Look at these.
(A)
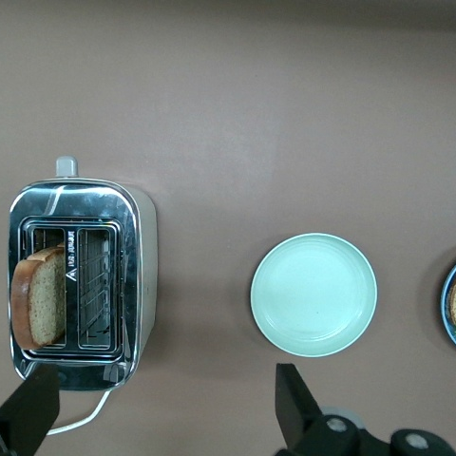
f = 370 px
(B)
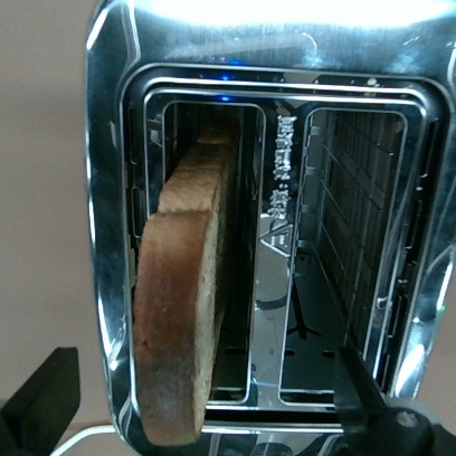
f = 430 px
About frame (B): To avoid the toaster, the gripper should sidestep left.
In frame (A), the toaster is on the left.
